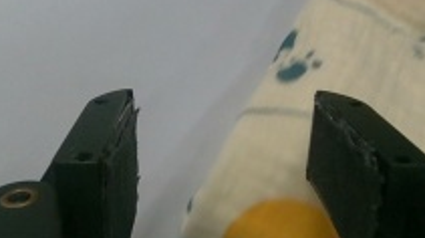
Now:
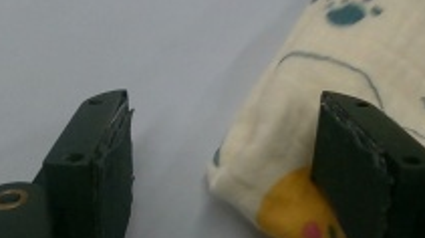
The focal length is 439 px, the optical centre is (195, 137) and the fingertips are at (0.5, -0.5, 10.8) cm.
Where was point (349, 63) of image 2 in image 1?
[295, 113]
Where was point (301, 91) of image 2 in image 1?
[256, 141]
